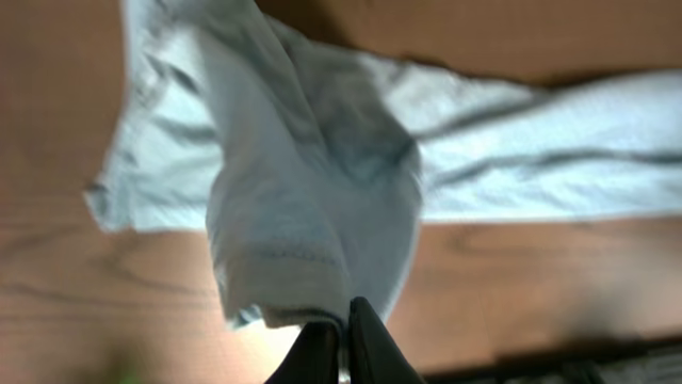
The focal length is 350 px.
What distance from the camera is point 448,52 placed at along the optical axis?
27.8cm

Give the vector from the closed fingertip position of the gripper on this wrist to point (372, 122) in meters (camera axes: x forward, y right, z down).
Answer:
(0.178, 0.023, -0.089)

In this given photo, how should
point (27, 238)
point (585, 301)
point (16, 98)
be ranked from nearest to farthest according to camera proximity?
1. point (16, 98)
2. point (27, 238)
3. point (585, 301)

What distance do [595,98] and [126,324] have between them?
466 millimetres

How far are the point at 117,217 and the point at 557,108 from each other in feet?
1.264

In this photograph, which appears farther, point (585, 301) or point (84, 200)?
point (585, 301)

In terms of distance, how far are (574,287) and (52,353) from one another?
51.5 centimetres

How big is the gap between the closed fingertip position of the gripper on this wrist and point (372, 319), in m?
0.018

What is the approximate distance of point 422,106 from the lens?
11.01 inches

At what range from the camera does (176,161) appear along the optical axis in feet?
0.835

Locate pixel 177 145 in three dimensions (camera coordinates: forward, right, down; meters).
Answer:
(0.248, -0.120, -0.034)

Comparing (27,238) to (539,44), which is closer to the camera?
(27,238)

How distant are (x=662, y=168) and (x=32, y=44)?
55.5 centimetres

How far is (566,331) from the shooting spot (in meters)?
0.402

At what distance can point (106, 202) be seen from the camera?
263 mm

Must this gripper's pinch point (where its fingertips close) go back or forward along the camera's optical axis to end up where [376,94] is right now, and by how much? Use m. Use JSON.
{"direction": "forward", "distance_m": 0.175}

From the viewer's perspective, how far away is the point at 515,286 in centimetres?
36.6

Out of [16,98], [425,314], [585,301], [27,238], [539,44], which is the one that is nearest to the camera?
[16,98]

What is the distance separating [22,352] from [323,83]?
332mm

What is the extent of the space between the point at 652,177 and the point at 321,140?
353mm

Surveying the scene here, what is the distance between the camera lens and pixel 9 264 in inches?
10.37

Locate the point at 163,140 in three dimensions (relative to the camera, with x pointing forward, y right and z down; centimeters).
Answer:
(24.5, -12.9, -3.7)

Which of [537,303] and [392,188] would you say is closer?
[392,188]

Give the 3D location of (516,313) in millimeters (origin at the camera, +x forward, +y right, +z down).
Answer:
(378, 189, 132)

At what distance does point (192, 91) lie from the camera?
0.765 ft

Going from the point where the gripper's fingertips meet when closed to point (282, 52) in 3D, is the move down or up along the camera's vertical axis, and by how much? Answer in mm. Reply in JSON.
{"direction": "up", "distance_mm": 132}

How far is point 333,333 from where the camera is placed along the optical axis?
0.248 feet
